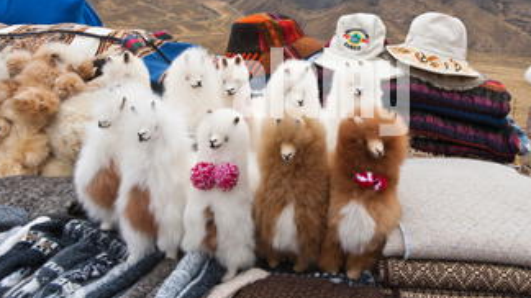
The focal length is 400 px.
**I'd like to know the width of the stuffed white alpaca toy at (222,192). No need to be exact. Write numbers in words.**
Eleven centimetres.

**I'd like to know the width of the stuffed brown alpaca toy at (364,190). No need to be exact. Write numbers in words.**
Twelve centimetres.

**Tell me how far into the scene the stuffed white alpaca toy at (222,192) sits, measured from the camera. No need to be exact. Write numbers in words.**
Sixty-six centimetres.

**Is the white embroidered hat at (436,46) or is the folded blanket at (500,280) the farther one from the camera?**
The white embroidered hat.

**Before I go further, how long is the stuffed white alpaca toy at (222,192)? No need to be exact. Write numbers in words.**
Twenty-nine centimetres.

